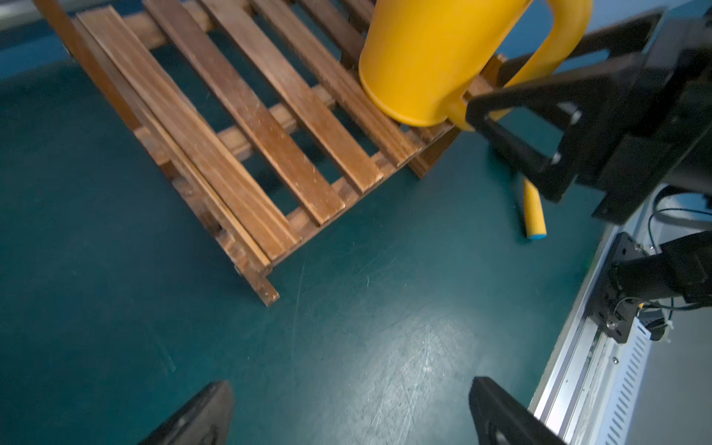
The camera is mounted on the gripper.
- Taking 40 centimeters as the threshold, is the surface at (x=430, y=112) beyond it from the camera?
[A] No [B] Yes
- A
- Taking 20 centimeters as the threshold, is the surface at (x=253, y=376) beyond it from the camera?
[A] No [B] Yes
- B
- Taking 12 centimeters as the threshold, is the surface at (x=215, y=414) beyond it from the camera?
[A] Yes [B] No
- B
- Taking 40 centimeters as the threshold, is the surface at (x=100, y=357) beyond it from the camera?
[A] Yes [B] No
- B
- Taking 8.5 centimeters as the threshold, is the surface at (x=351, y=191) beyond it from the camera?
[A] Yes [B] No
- A
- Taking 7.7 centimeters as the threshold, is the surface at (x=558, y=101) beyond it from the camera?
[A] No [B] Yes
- B
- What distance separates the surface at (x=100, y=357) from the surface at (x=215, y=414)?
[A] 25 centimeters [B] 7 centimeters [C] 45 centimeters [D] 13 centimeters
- A
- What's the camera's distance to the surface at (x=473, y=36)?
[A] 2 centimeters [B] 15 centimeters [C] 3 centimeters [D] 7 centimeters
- B
